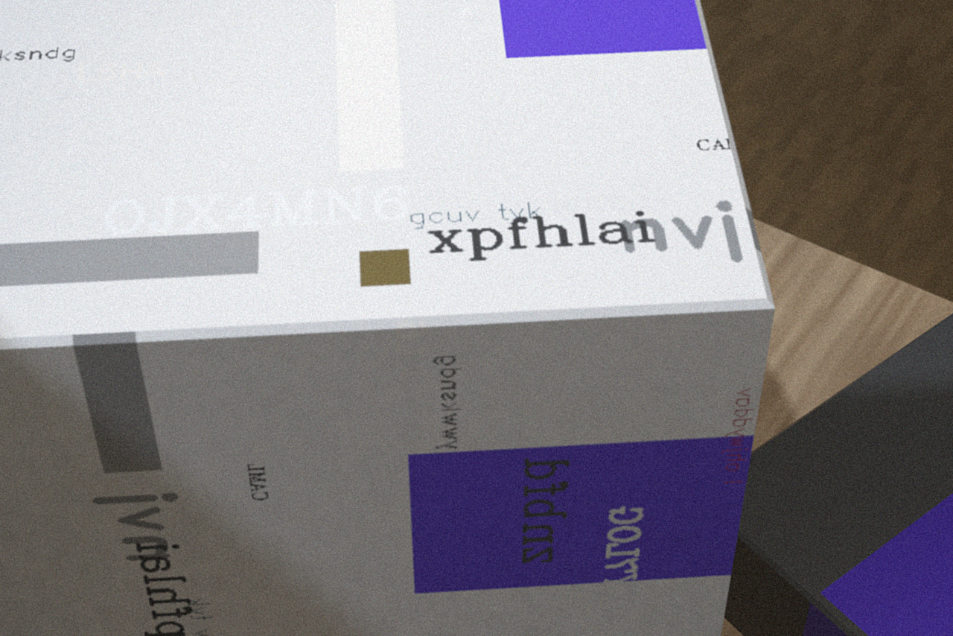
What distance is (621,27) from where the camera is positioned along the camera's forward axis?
223mm

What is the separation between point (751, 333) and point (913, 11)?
184.3 centimetres

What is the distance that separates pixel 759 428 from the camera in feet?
1.29

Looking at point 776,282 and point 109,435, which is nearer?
point 109,435

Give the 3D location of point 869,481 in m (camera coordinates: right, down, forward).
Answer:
(0.074, 0.031, 0.348)

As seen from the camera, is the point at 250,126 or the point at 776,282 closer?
the point at 250,126

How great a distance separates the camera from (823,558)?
1.104ft

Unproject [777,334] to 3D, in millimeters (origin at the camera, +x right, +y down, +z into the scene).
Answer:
(67, 4, 412)

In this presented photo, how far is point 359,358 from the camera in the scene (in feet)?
0.64

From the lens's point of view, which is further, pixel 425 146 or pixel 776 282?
pixel 776 282

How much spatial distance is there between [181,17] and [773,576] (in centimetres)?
16.6

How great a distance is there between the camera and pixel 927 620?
32.7 cm

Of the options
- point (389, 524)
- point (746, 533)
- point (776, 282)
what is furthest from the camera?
point (776, 282)

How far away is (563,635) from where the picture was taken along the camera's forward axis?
23.5cm

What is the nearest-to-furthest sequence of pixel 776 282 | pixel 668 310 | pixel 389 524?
pixel 668 310, pixel 389 524, pixel 776 282

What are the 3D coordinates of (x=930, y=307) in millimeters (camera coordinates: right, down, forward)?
(102, -2, 417)

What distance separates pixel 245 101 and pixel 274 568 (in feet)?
0.18

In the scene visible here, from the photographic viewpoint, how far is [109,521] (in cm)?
21.1

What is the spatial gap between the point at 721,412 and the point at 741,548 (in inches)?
5.61

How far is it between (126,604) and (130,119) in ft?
0.19

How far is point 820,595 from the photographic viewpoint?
0.33 m

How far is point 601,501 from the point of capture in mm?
215
